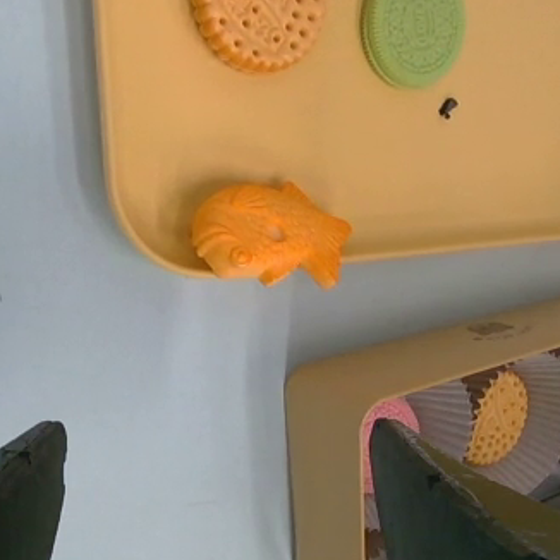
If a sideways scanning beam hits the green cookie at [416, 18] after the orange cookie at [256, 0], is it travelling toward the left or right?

right

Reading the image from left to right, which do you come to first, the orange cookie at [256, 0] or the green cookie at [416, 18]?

the orange cookie

